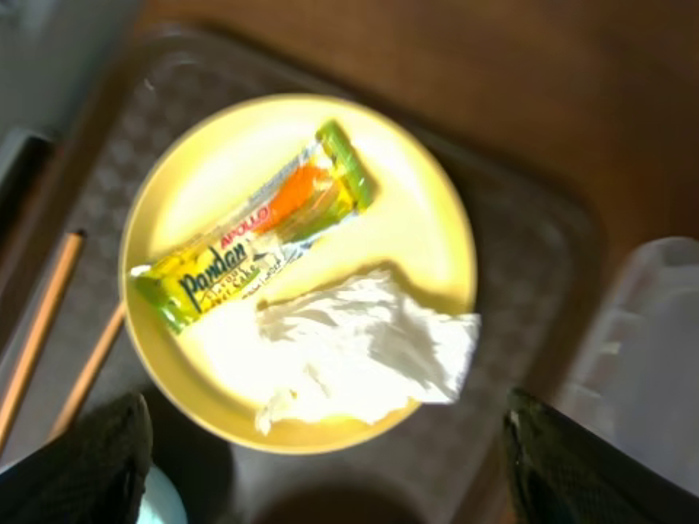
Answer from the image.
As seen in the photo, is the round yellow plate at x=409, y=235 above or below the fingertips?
above

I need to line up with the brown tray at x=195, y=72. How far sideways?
0.071 m to the left

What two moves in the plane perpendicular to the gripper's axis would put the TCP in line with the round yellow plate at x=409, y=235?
0.049 m to the right; 0.022 m down

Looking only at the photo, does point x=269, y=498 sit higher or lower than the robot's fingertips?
lower

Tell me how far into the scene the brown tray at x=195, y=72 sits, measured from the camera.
0.274 m

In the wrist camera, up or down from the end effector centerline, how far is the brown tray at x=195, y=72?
0.057 m up

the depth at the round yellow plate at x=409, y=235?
0.254 m

